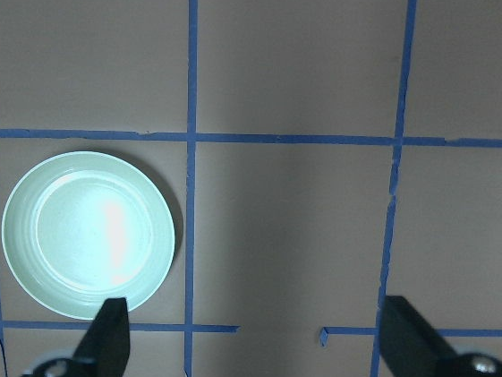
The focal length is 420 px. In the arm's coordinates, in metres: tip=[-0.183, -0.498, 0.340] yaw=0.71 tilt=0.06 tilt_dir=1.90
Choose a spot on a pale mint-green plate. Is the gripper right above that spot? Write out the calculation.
Pale mint-green plate: pixel (87, 231)
Where the gripper would land: (232, 197)
Error right in the image ≈ -0.174 m
Error up in the image ≈ -0.037 m
Image right, in the arm's axes = (cos(yaw), sin(yaw)) = (cos(0.71), sin(0.71)) = (0.758, 0.652)
Image up, in the arm's axes = (-sin(yaw), cos(yaw)) = (-0.652, 0.758)
Move = error right × image right + error up × image up = -0.174 × (0.758, 0.652) + (-0.037) × (-0.652, 0.758) = (-0.108, -0.141) m
Target = tip + move = (-0.183, -0.498) + (-0.108, -0.141) = (-0.291, -0.639) m
Distance to move = √((-0.108)² + (-0.141)²) = 0.178 m
Lined up (within 0.02 m)? 0.178 ≥ 0.02, so no
